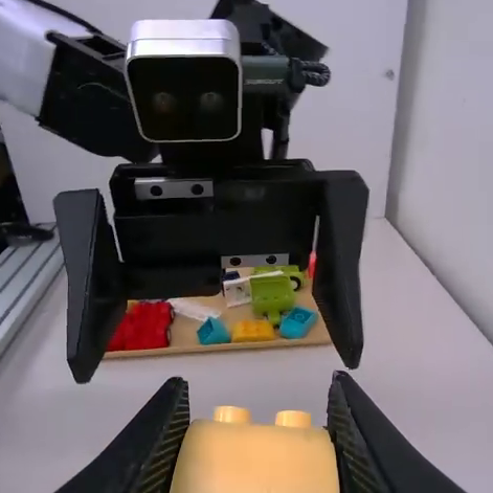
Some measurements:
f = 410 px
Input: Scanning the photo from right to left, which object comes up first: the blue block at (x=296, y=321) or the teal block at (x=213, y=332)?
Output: The blue block
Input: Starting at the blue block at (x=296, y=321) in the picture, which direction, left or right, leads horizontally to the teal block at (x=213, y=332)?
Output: Left
